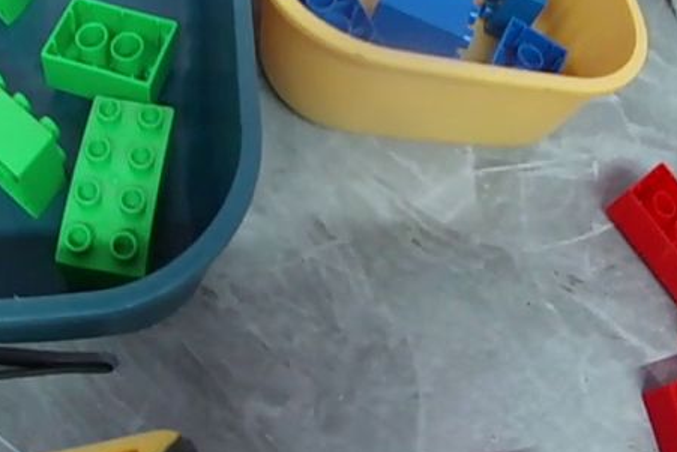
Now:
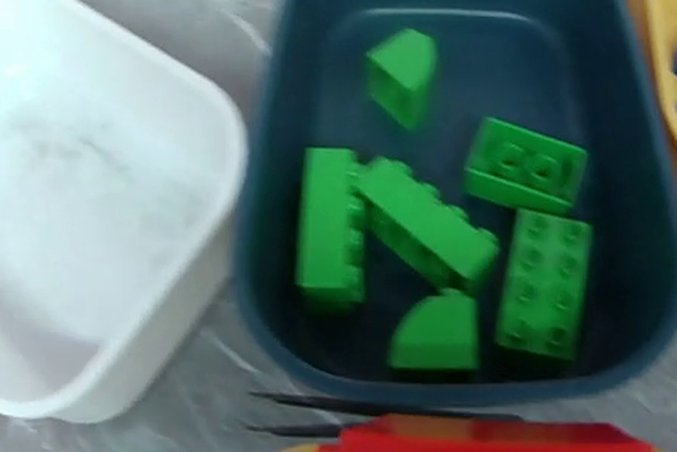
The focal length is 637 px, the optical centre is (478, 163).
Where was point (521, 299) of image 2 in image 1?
[82, 203]
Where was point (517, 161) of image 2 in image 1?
[97, 41]
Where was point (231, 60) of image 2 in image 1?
out of view
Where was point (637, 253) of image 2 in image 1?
[219, 137]
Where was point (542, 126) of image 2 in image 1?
[148, 8]
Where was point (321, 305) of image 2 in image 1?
out of view
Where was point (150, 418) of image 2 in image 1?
out of view
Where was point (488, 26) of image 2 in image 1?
out of view
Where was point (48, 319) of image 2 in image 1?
out of view
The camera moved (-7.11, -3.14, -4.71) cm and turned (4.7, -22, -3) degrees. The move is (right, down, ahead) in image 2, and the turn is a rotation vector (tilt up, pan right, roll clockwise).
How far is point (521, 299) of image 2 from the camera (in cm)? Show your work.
In image 1: (82, 203)
Lens distortion: too large to triangulate
Depth ~ 25.0 cm
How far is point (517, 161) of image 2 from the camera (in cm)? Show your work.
In image 1: (97, 41)
Lens distortion: too large to triangulate
Depth ~ 29.0 cm
